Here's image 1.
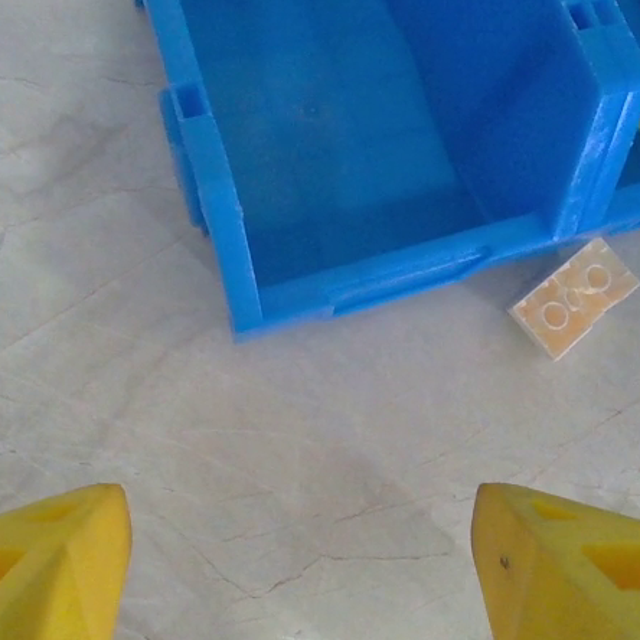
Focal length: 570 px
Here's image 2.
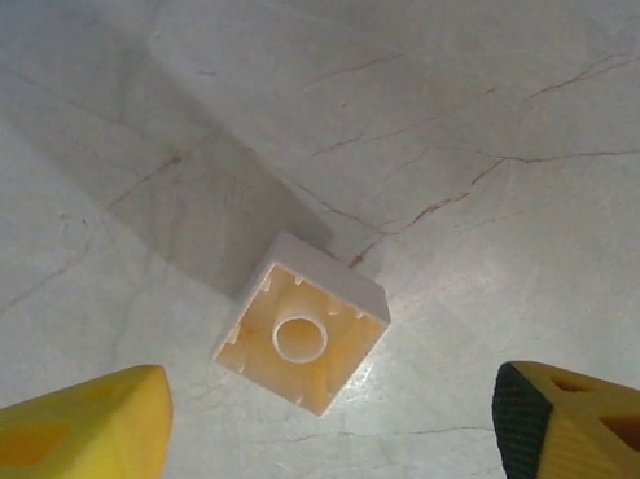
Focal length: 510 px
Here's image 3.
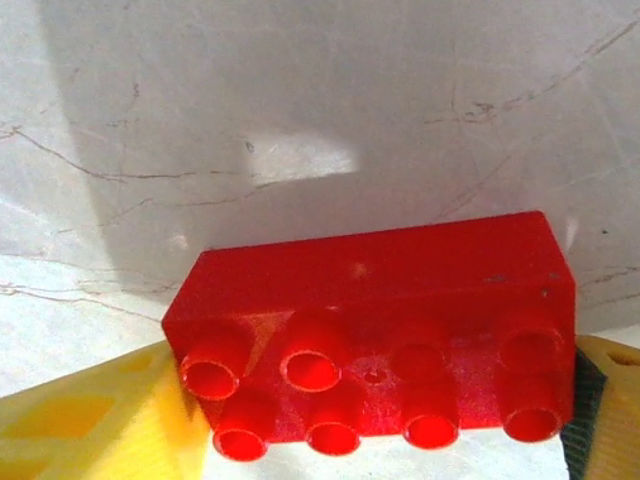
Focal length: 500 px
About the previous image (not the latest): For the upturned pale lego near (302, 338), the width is 0.032m.
